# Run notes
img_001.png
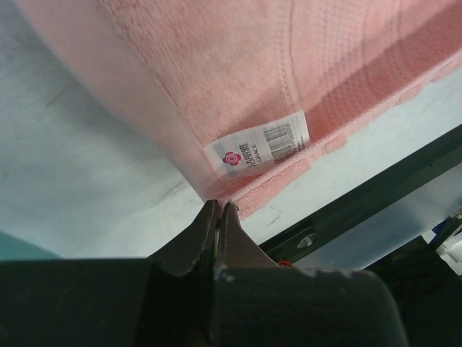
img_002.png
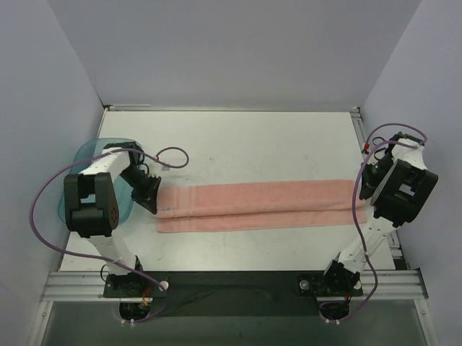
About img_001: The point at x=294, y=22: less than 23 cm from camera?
Yes
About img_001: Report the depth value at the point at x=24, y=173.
The estimated depth of the point at x=24, y=173 from the camera is 13.3 cm.
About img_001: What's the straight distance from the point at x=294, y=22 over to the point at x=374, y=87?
In the real scene, the point at x=294, y=22 and the point at x=374, y=87 are separated by 6.9 cm, point to point.
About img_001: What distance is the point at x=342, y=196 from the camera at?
Relative to the camera, the point at x=342, y=196 sits at a depth of 32.6 cm.
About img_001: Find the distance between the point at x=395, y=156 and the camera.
Along the camera's viewing axis, the point at x=395, y=156 is 30.3 cm out.
